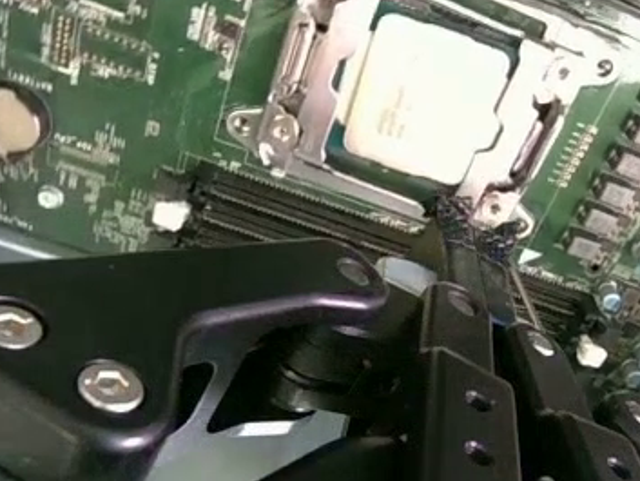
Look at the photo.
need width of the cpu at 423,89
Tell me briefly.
The cpu at 423,89 is roughly 43mm across.
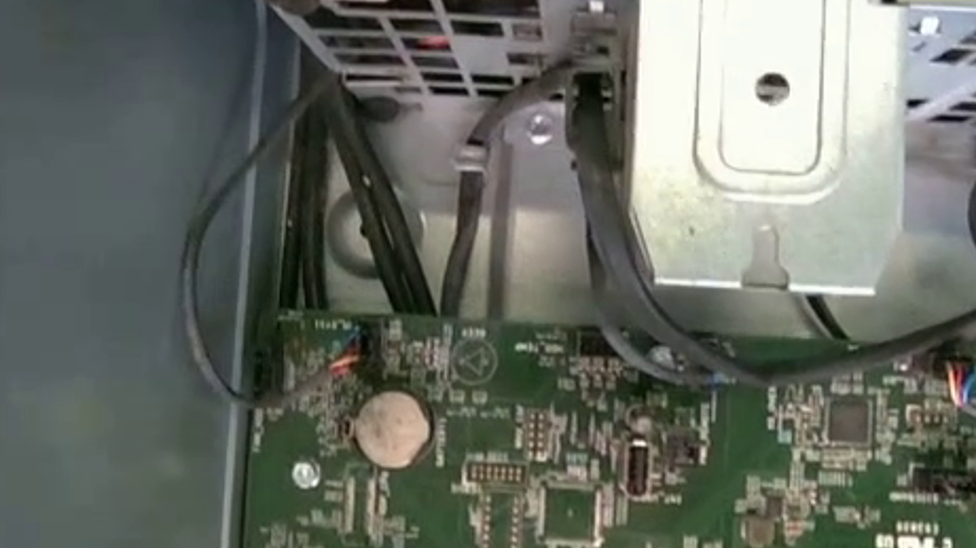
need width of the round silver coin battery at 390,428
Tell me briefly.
The round silver coin battery at 390,428 is roughly 21mm across.
